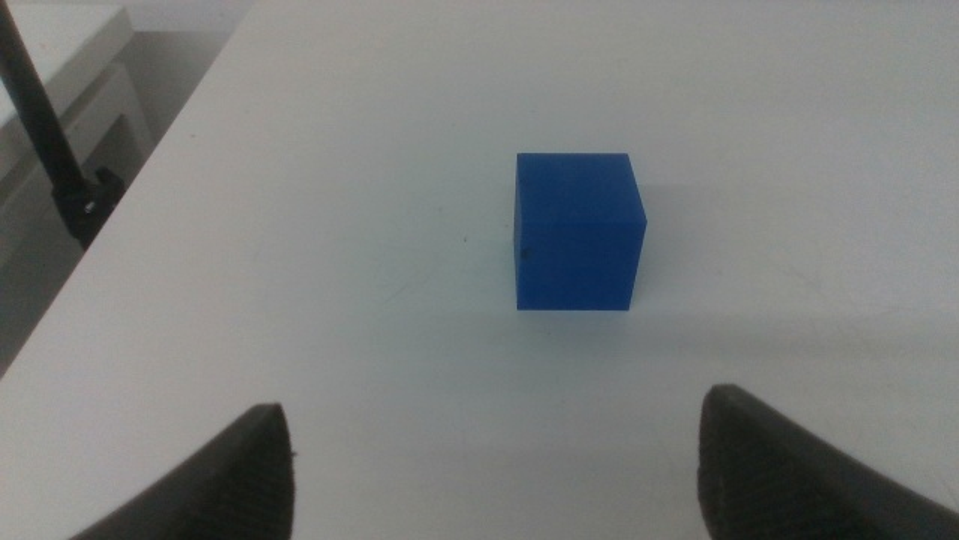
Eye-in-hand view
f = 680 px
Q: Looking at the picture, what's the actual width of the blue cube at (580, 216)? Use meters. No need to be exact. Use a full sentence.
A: The width across the blue cube at (580, 216) works out to 0.05 m.
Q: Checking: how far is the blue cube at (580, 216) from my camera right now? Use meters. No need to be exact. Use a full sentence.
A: In this image, the depth of the blue cube at (580, 216) is roughly 0.26 m.
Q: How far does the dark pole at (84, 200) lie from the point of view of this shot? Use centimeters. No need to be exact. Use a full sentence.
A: From the lens, the dark pole at (84, 200) is about 45 cm away.
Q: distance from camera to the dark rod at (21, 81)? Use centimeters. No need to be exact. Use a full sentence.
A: From the viewpoint of this photo, the dark rod at (21, 81) is 40 cm away.
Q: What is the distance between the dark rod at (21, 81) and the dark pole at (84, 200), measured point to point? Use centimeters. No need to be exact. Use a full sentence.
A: The dark rod at (21, 81) and the dark pole at (84, 200) sit about 8 cm from each other.
